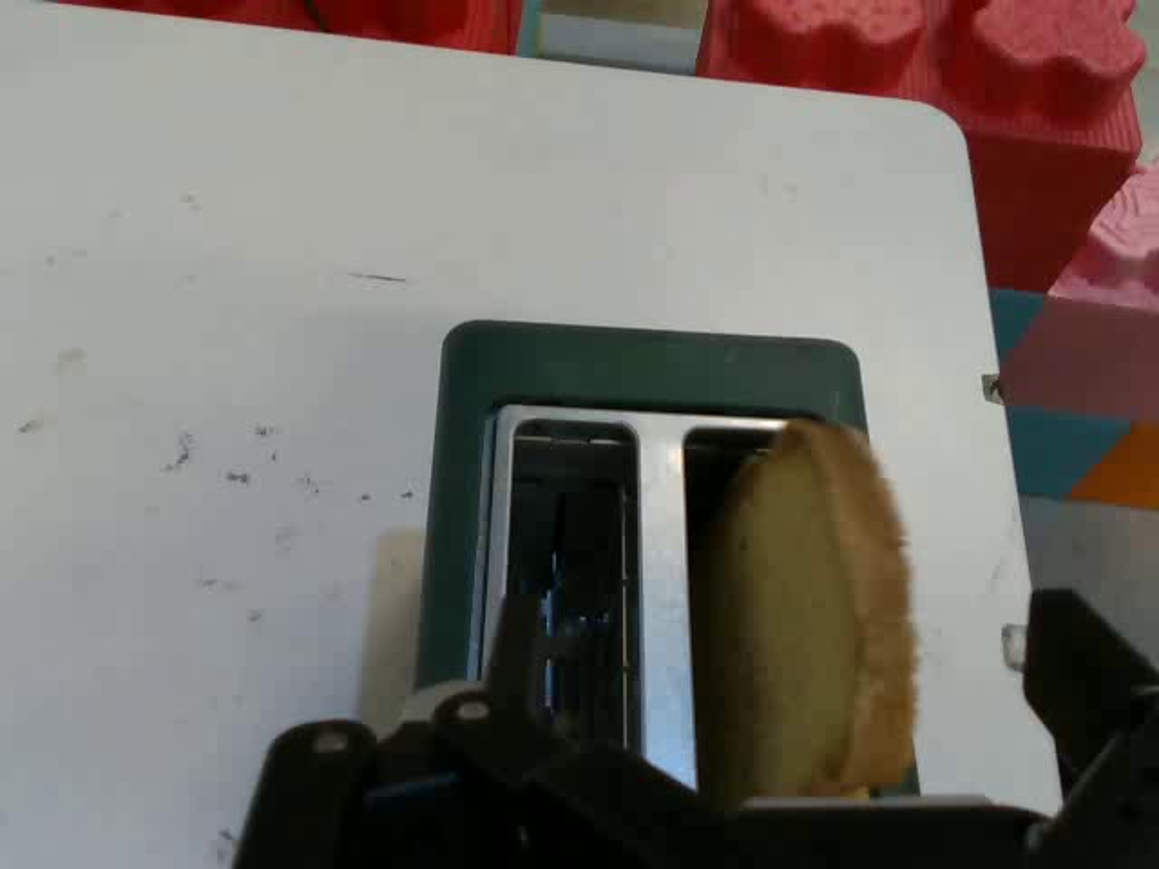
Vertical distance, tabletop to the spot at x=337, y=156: 0.0 cm
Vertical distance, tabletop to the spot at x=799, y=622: 18.0 cm
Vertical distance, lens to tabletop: 42.1 cm
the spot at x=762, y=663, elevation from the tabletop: 15.6 cm
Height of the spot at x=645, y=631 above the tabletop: 15.7 cm
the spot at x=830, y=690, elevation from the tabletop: 19.3 cm
